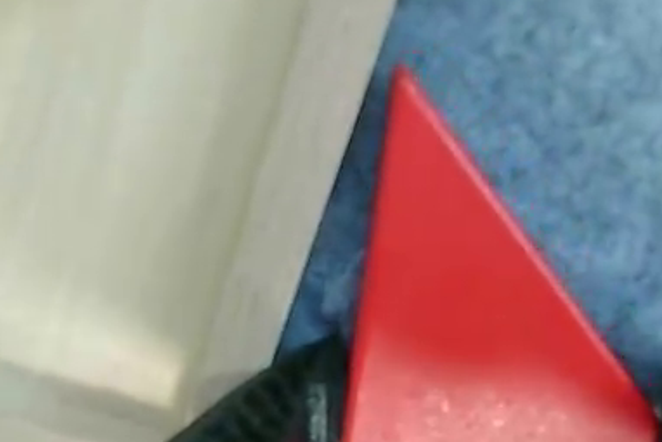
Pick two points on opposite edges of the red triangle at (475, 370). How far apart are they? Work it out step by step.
Actual size ~ 4.1 cm
Edges: (354, 352), (641, 395)
Apparent size = sqrt((641 - 354)**2 + (395 - 352)**2) = 290 px
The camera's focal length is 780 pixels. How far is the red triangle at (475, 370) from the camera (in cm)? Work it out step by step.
Distance from the camera = focal length * actual size / apparent size = 780 * 4.1 / 290 = 11.0 cm
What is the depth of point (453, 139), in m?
0.10
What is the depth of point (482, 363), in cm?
10.9
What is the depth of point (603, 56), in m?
0.10
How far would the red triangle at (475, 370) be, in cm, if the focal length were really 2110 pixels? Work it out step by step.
Distance from the camera = focal length * actual size / apparent size = 2110 * 4.1 / 290 = 29.8 cm
